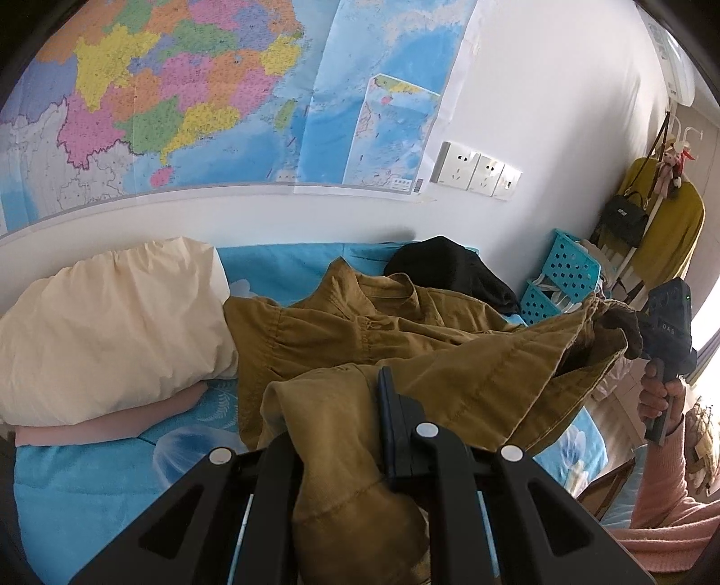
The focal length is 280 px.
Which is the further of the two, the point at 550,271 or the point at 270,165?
the point at 550,271

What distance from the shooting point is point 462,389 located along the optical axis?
0.119m

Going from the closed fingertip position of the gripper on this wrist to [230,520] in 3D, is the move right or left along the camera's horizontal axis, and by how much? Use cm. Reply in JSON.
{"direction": "left", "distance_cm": 3.6}

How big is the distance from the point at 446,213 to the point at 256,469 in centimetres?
57.1

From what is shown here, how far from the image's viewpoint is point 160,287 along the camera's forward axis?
10.28 inches

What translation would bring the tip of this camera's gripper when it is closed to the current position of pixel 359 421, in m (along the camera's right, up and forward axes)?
(0.000, -0.005, -0.036)

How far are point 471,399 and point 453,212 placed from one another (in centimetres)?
51.8

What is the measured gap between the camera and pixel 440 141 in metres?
0.411

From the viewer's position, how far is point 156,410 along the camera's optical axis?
0.217m

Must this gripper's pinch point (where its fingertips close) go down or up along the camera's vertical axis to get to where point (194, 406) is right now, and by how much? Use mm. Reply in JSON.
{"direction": "down", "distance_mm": 73}

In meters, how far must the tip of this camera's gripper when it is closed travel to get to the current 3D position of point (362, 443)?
0.045

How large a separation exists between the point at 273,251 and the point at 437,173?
0.329 meters

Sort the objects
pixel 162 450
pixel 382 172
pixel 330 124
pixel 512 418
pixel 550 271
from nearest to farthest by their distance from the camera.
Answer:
pixel 512 418
pixel 162 450
pixel 330 124
pixel 382 172
pixel 550 271

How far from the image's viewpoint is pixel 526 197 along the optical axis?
22.98 inches

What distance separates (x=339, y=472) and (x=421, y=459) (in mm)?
25

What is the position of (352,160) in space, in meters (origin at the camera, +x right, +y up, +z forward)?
(-0.013, 0.236, 0.388)

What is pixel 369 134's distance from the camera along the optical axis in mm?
364

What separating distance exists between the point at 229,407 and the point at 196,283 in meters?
0.150

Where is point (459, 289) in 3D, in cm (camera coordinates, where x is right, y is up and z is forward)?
(17.7, 4.0, 47.2)

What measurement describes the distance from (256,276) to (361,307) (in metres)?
0.188

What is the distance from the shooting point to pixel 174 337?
0.233 meters

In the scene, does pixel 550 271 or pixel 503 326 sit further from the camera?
pixel 550 271

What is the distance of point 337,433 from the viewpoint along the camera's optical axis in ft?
0.280

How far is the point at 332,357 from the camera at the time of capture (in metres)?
0.290

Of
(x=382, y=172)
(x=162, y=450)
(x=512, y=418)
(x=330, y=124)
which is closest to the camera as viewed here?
(x=512, y=418)

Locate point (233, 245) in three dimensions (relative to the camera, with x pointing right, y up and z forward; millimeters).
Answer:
(-207, 109, 412)

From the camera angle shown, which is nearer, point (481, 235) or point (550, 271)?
point (481, 235)
